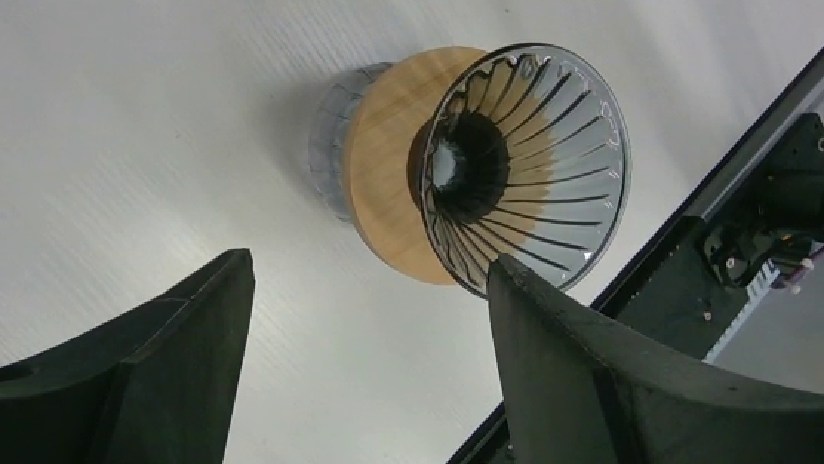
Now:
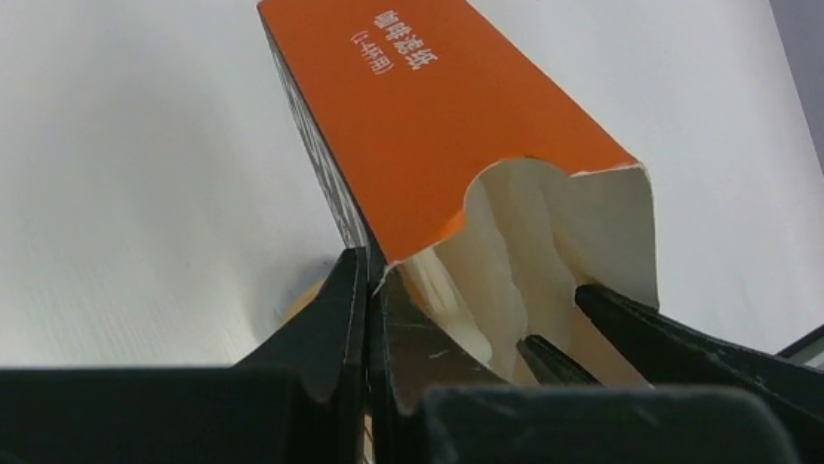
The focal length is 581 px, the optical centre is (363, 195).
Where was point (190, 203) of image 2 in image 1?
[156, 57]
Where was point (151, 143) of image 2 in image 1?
out of view
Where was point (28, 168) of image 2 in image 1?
out of view
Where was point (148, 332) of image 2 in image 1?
[161, 231]
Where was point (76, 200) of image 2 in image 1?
[4, 91]
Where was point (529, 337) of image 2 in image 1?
moved
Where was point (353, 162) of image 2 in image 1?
moved
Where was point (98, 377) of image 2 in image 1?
on the gripper
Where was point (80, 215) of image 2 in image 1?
[18, 110]
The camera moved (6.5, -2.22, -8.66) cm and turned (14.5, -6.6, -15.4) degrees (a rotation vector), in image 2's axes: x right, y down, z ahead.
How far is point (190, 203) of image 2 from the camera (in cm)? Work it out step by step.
Match in image 1: (156, 57)
Lens distortion: small
With the camera's turn undone = (156, 57) rotated by (-14.5, 6.6, 15.4) degrees = (256, 169)
Disparity in x = 256 − 190 = 66 px
Pixels from centre = 256 − 363 = -107 px
Depth = (focal length × move right − pixels from centre × move ahead) ÷ disparity = (581 × 6.5 − (-107) × (-8.66)) ÷ 66 = (3776.5 − 926.62) ÷ 66 = 2849.88 ÷ 66 = 43.2 cm
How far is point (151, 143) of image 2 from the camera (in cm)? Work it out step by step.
Match in image 1: out of view, so can't triangulate
Depth ≈ 42.7 cm
